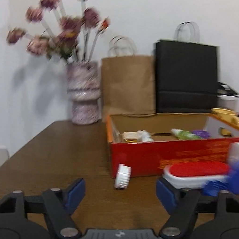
Query: What is the longest measurement of the white cap at pixel (122, 176)?
Result: roughly 3.8 cm
Query: What's the actual width across the white cap at pixel (122, 176)?
Result: roughly 2.1 cm
